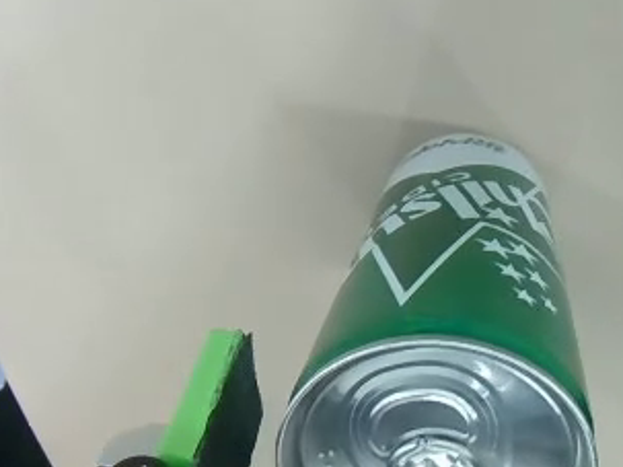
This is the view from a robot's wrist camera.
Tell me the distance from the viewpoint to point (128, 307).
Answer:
276 mm.
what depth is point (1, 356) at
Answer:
302 mm.
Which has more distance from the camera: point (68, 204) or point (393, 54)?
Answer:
Point (68, 204).
